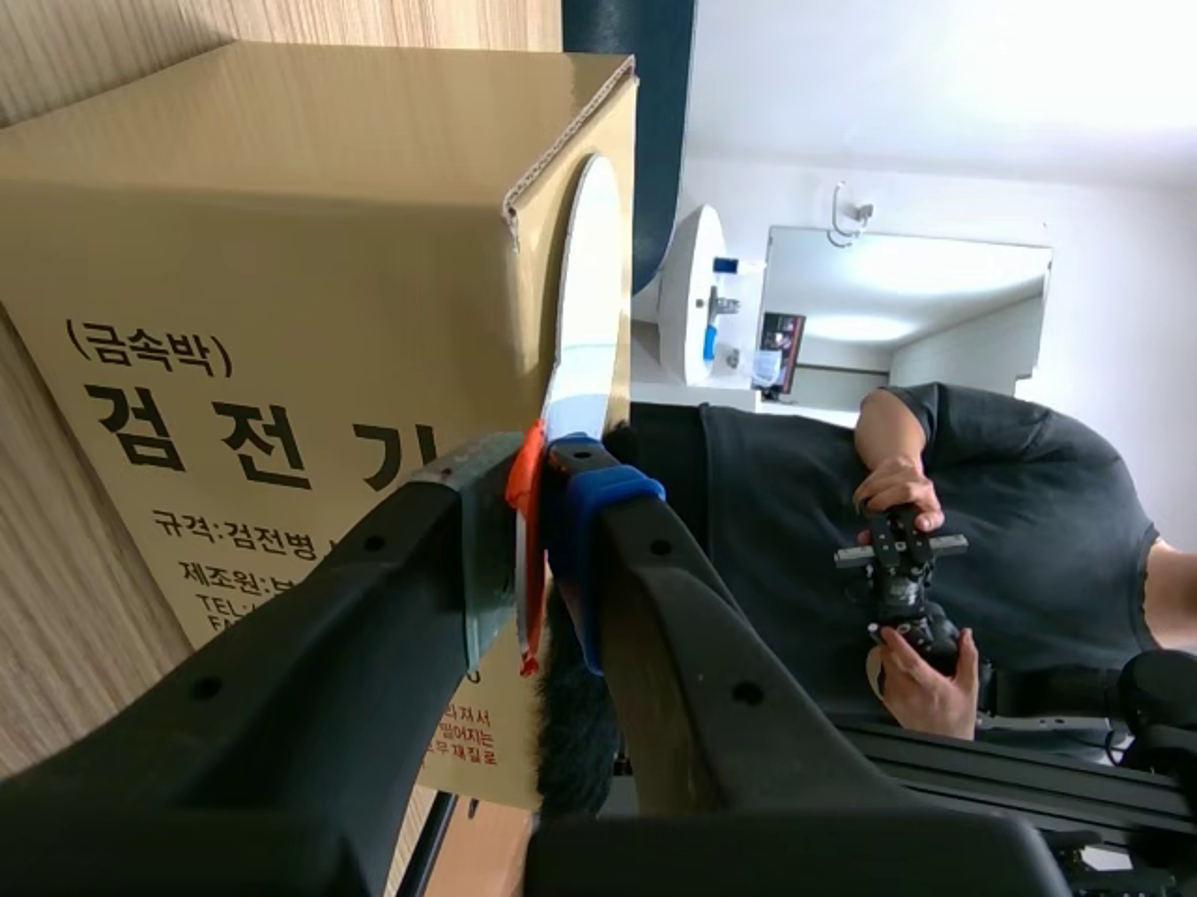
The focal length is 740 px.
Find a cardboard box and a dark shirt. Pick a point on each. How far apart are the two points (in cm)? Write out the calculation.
Cardboard box: pixel (281, 256), depth ≈ 11.0 cm
Dark shirt: pixel (1037, 490), depth ≈ 89.1 cm
Gap across the image ≈ 58.0 cm
Depth gap = 89.1 − 11.0 = 78.1 cm
Straight-line distance = √(gap across the image² + depth gap²) = √(58.0² + 78.1²) = 97.3 cm
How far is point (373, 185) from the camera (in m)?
0.105
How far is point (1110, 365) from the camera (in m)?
2.262
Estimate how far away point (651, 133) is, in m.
0.542
